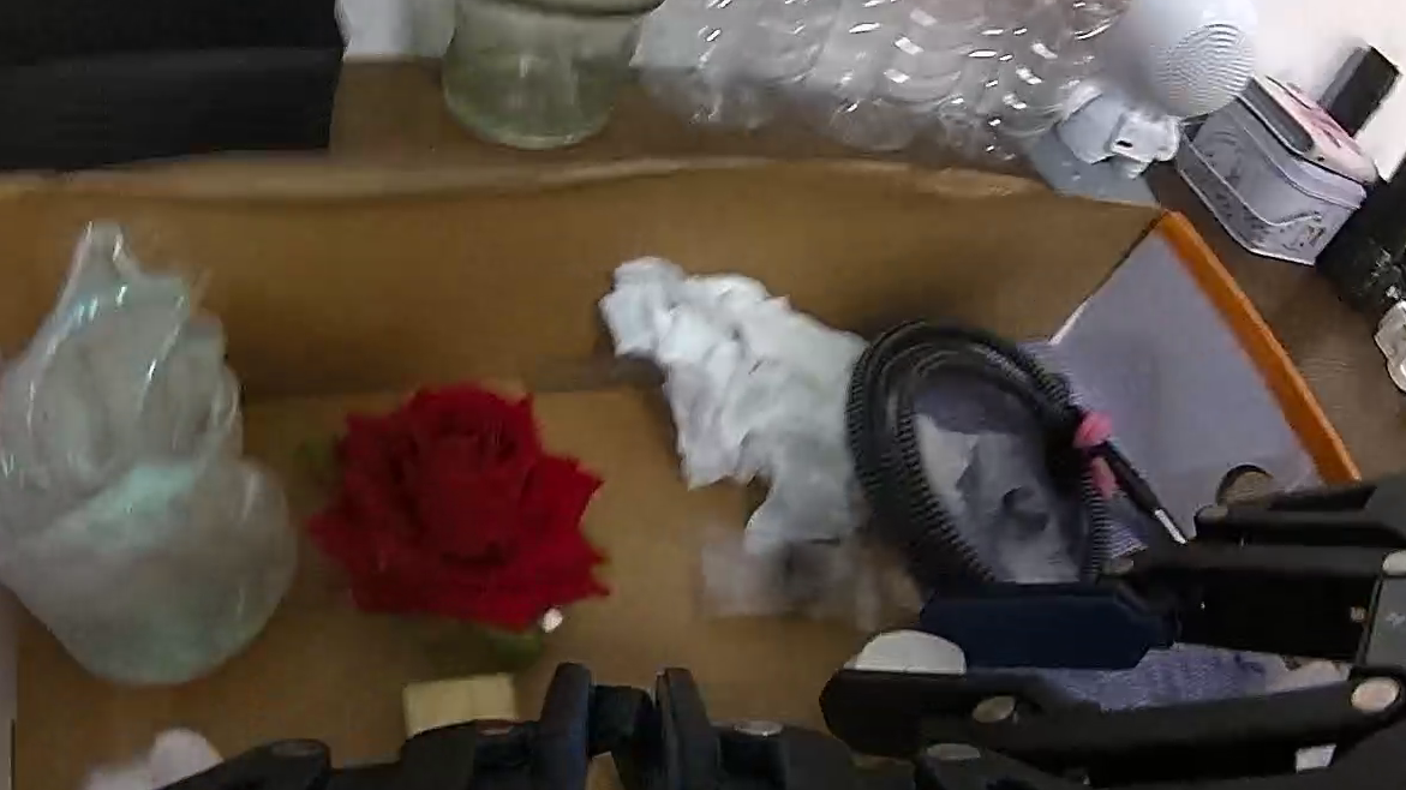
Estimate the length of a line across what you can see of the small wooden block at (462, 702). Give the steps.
True size ≈ 2.1 cm
Endpoints: (404, 711), (516, 695)
Size in the image = √((516 - 404)² + (711 - 695)²) = 113 px
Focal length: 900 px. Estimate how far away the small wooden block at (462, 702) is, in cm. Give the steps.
Distance from the camera = focal length × true size / size in the image = 900 × 2.1 / 113 = 16.7 cm
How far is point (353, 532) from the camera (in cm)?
16.4
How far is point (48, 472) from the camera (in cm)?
12.3
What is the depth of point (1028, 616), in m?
0.162
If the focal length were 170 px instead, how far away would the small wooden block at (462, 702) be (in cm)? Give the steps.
Distance from the camera = focal length × true size / size in the image = 170 × 2.1 / 113 = 3.2 cm
